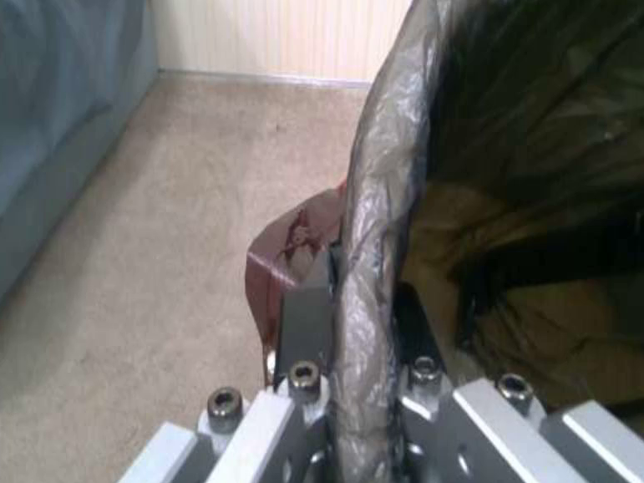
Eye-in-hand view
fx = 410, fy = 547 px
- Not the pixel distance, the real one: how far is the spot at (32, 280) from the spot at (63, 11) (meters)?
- 0.27 m
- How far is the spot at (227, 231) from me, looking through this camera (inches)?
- 25 in
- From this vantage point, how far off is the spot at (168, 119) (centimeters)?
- 84 cm
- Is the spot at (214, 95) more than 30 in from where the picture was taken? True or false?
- true
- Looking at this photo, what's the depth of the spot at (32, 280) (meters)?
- 0.55 m
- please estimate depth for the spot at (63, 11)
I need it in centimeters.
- 52 cm
